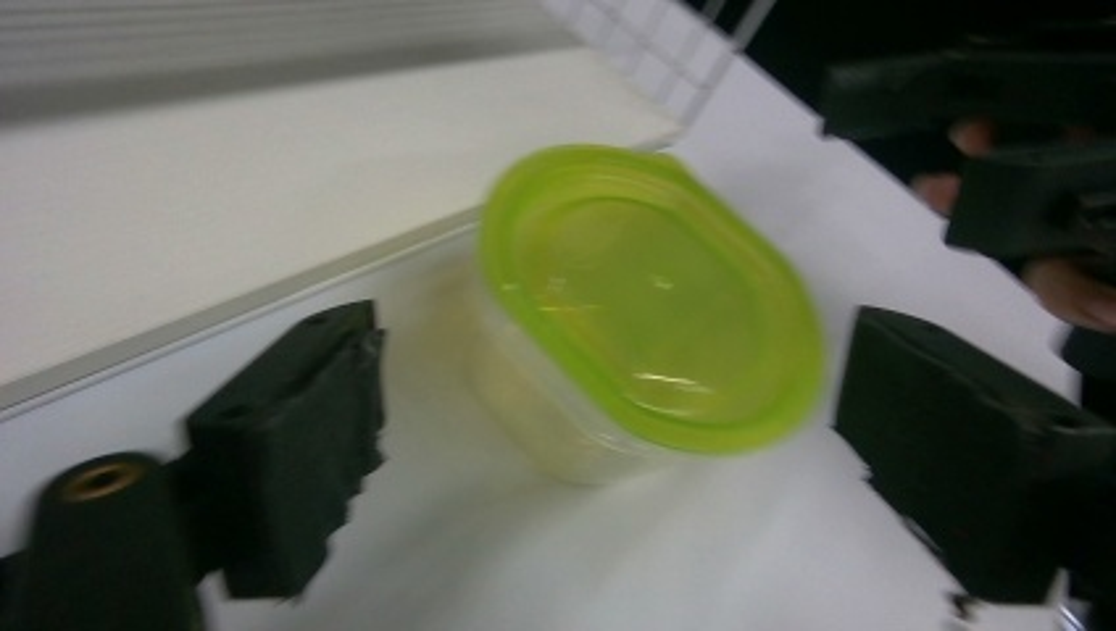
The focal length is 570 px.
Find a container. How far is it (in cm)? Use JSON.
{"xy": [646, 356], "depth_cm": 14.2}
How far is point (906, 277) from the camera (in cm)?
35.3
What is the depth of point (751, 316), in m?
0.17
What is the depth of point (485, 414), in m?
0.18
